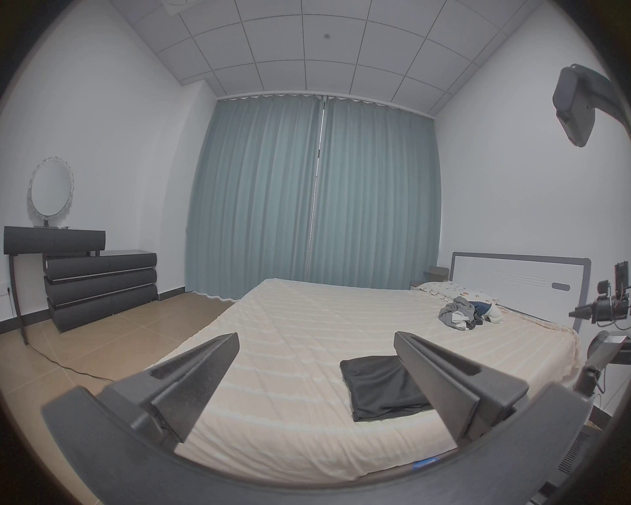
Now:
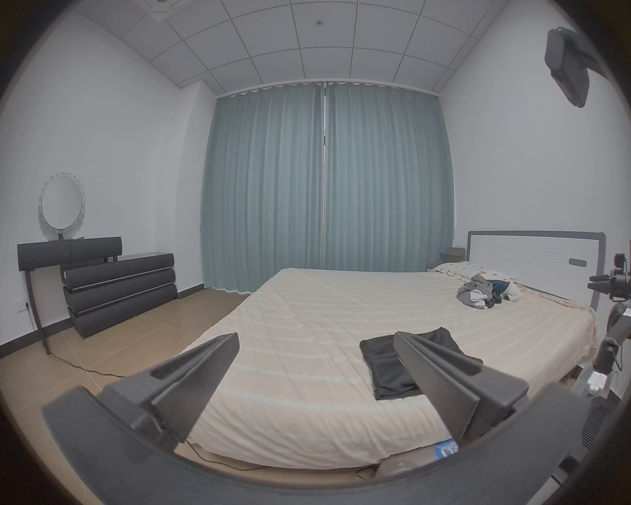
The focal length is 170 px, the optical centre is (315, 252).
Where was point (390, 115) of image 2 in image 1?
[385, 134]
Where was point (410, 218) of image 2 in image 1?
[397, 236]
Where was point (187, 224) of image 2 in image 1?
[173, 224]
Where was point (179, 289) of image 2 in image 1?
[160, 290]
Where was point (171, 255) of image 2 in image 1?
[154, 255]
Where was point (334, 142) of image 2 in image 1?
[328, 156]
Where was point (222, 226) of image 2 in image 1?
[209, 230]
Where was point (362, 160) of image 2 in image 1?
[354, 176]
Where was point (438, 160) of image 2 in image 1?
[428, 182]
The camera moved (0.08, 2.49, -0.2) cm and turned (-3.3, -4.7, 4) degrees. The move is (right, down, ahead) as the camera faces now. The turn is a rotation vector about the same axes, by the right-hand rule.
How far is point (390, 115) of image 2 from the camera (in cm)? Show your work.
Match in image 1: (385, 134)
Lens distortion: too large to triangulate
Depth by eye ≈ 173.3 cm
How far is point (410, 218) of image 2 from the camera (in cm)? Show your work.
Match in image 1: (397, 236)
Lens distortion: too large to triangulate
Depth by eye ≈ 185.9 cm
